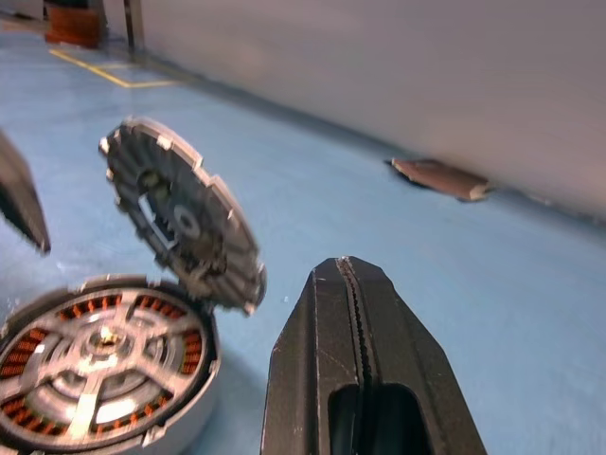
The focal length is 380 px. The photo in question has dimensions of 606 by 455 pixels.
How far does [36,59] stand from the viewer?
83.6cm

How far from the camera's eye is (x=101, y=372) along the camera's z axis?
6.14 inches

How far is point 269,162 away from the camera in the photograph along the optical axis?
18.20 inches

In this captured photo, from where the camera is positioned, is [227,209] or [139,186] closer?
[227,209]

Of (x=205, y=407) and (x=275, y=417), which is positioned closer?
(x=275, y=417)

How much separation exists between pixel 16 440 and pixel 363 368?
0.461ft

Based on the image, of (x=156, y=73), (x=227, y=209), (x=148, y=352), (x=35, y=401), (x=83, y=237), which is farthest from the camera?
(x=156, y=73)

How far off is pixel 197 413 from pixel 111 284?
83mm

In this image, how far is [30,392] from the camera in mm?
145

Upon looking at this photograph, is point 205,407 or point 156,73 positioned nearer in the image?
point 205,407

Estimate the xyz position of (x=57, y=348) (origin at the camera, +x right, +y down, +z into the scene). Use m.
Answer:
(-0.106, 0.053, 0.163)

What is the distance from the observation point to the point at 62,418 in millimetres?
139

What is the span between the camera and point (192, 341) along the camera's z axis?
17.4 cm

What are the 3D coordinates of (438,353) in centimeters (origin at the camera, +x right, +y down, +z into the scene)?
(2.5, 2.3, 6.7)

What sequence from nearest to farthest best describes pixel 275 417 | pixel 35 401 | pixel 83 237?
pixel 275 417 < pixel 35 401 < pixel 83 237

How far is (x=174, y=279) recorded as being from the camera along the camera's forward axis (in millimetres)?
249

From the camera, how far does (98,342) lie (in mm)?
168

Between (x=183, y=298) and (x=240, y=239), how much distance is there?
3.26 inches

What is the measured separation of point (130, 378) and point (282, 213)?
22.3 cm

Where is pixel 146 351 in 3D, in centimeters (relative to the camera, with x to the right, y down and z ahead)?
(-6.8, 5.6, 16.7)

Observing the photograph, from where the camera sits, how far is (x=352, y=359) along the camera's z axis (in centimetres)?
6.3

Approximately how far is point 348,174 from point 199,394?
1.165 ft
